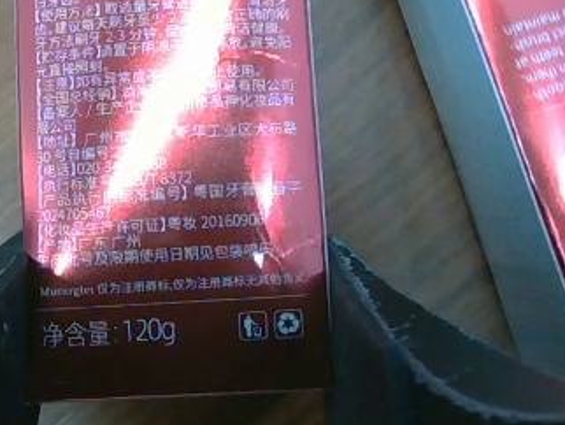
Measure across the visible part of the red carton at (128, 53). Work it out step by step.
Real size ≈ 5.4 cm
Edges: (16, 58), (310, 47)
Size in pixels = sqrt((310 - 16)^2 + (58 - 47)^2) = 294 px
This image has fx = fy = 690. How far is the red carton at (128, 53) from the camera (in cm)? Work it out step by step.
Depth = focal length * real size / size in pixels = 690 * 5.4 / 294 = 12.7 cm
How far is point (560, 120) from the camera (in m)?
0.122
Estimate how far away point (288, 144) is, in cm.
12.2
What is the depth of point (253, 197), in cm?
12.1
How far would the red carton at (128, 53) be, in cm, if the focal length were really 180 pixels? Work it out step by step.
Depth = focal length * real size / size in pixels = 180 * 5.4 / 294 = 3.3 cm
